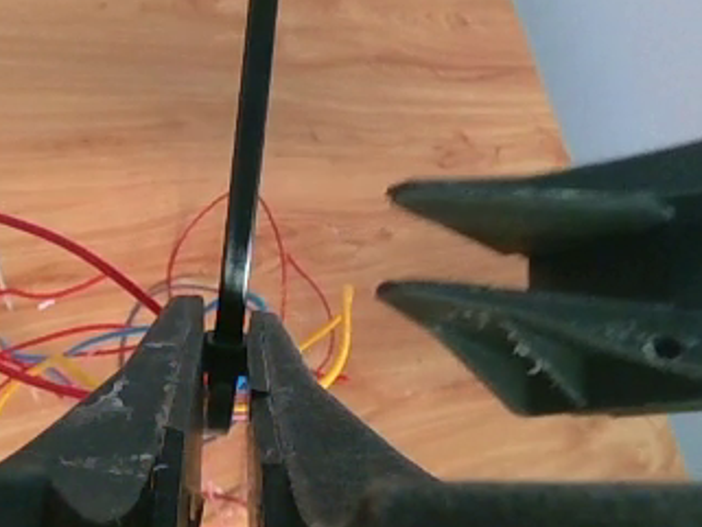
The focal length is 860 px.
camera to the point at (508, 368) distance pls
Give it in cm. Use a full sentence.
From where the picture was taken, the point at (508, 368) is about 29.6cm away.
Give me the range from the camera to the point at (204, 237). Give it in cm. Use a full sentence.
The z-distance from the camera to the point at (204, 237) is 50.1cm.
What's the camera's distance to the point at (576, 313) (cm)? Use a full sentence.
The point at (576, 313) lies at roughly 26.5cm from the camera.
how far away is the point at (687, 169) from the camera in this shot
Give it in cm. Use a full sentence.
In camera coordinates, the point at (687, 169) has a depth of 27.8cm.
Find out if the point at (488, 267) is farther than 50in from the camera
no
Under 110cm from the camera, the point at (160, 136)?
yes
